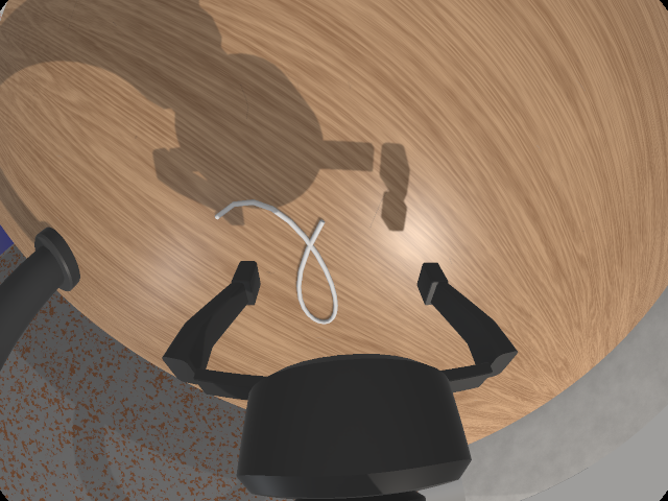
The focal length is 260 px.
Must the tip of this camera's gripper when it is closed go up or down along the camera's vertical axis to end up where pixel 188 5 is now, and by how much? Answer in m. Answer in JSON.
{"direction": "up", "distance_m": 0.177}

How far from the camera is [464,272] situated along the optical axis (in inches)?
8.08

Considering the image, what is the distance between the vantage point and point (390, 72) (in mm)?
126

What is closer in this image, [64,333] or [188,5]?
[188,5]

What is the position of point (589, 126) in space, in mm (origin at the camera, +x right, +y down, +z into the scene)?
(226, -110, 125)

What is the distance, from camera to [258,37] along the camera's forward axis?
11.3 cm

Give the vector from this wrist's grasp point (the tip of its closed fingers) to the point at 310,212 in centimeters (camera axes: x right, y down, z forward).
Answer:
(-2.1, -4.1, 2.1)

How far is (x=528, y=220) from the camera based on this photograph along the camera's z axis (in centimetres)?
17.7

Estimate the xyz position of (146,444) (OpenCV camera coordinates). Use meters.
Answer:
(-0.378, 0.391, 0.310)

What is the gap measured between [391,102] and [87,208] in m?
0.287

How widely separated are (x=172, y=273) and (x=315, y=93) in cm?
19.7

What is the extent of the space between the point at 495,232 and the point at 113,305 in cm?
43.0

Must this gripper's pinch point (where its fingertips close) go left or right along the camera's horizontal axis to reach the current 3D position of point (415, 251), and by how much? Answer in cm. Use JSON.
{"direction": "right", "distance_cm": 6.0}

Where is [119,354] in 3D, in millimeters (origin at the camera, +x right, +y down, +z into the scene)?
(-484, 234, 400)

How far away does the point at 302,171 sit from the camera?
16.1 centimetres

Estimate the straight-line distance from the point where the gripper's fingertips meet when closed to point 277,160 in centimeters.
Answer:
8.4

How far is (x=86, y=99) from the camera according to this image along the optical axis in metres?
0.115

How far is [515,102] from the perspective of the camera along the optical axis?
128 millimetres

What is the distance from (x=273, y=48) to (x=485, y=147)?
0.155m

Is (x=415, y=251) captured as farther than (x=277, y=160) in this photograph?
Yes

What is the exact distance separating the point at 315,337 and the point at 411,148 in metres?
0.194

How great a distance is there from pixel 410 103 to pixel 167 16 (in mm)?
181

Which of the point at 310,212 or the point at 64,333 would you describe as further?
the point at 64,333

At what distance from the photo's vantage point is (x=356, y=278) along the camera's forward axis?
207mm

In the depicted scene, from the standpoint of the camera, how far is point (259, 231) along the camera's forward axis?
0.184m
